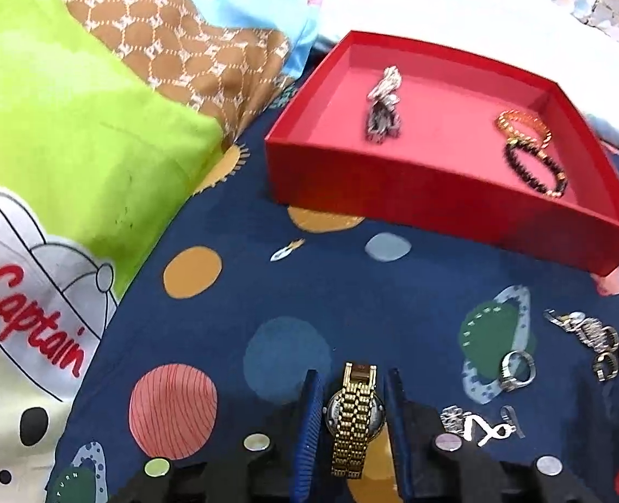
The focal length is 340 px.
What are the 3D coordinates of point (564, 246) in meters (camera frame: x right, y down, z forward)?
(0.155, -0.008, 0.162)

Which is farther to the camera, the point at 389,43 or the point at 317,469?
the point at 389,43

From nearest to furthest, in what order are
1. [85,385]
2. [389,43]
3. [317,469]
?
[317,469], [85,385], [389,43]

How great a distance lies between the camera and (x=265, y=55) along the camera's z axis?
0.273m

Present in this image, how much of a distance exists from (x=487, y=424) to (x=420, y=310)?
6.8 cm

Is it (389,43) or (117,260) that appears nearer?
(117,260)

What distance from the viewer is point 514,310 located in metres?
0.159

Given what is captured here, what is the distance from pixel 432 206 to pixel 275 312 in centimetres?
10.2

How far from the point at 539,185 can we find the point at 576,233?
79 millimetres

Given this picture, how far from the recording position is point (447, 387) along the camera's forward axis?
0.452ft

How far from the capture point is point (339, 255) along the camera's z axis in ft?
0.604

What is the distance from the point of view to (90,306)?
0.517ft

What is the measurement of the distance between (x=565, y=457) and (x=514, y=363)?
62 mm

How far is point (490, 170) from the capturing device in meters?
0.230

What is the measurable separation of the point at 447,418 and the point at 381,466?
0.125ft

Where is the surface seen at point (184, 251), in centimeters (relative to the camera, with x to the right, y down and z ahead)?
(-7.5, -0.2, 19.2)

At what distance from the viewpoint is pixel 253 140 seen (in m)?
0.259

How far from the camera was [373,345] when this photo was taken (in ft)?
0.499

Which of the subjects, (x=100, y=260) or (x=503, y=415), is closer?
(x=503, y=415)

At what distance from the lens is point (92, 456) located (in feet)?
0.392

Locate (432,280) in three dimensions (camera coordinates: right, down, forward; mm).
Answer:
(66, 15, 172)

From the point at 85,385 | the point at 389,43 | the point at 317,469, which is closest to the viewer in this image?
the point at 317,469

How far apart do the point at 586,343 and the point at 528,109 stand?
0.945 ft
